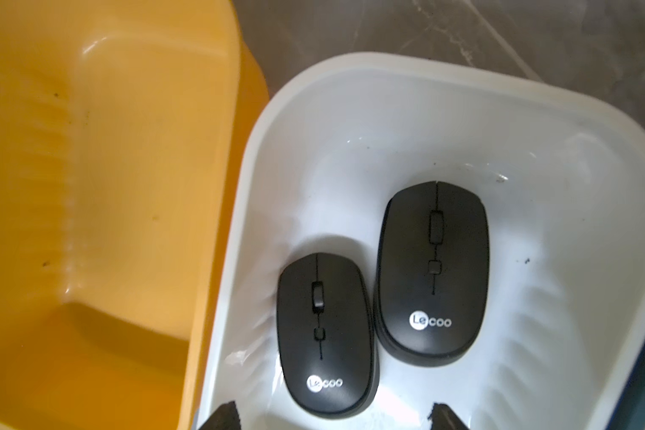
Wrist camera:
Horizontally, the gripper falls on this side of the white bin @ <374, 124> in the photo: left
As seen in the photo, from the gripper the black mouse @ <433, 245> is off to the right.
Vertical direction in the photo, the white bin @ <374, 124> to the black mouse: down.
